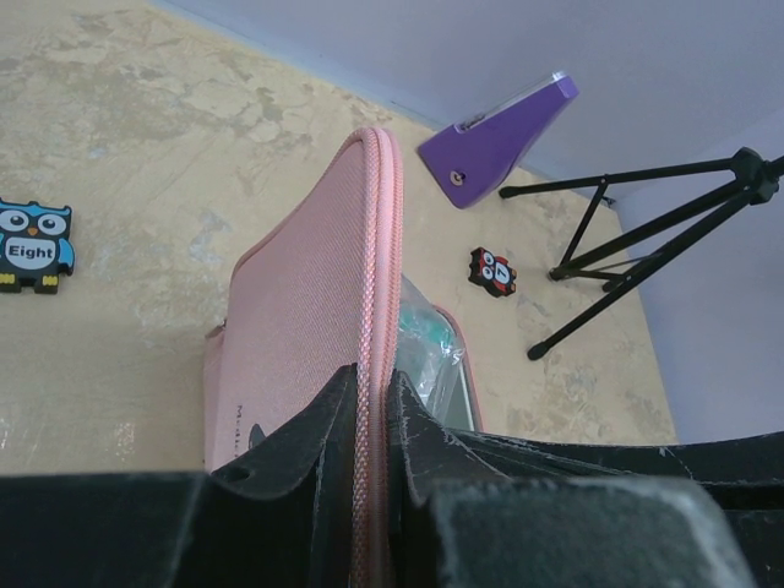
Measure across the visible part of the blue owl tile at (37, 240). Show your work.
Physical size ≈ 7.0 cm
Edge pixels: (37, 202), (37, 292)
Size in the image = 292 - 202 = 90 px
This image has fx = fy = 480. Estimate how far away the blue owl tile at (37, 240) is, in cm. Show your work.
Depth = focal length * physical size / size in the image = 480 * 7.0 / 90 = 37.3 cm
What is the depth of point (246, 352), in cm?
22.5
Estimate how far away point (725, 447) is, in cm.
12.5
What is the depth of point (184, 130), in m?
0.474
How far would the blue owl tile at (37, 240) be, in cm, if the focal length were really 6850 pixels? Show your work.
Depth = focal length * physical size / size in the image = 6850 * 7.0 / 90 = 532.8 cm
